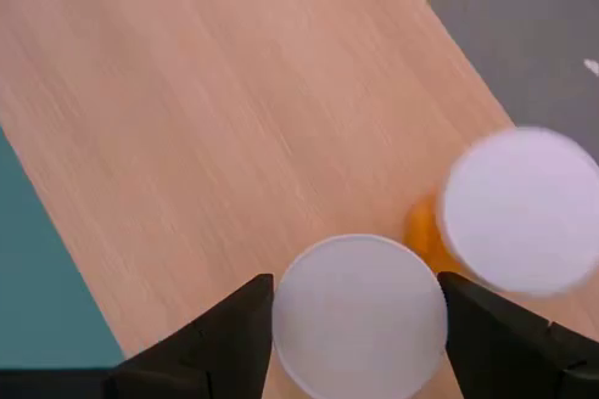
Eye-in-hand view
To close the gap between the white-capped cylindrical bottle at column 359, row 319 and the orange-bodied white-capped bottle at column 524, row 228 by moving only the orange-bodied white-capped bottle at column 524, row 228, which way should the arm slide it in the image, right or left?
left

If this photo were printed on thin paper and held up to a light, would the orange-bodied white-capped bottle at column 524, row 228 look to the right or left of the white-capped cylindrical bottle at column 359, row 319 when seen from the front?
right

Suppose the picture is drawn on a screen starting at its bottom row. Which shows up first, the white-capped cylindrical bottle at column 359, row 319 or the orange-bodied white-capped bottle at column 524, row 228?
the white-capped cylindrical bottle

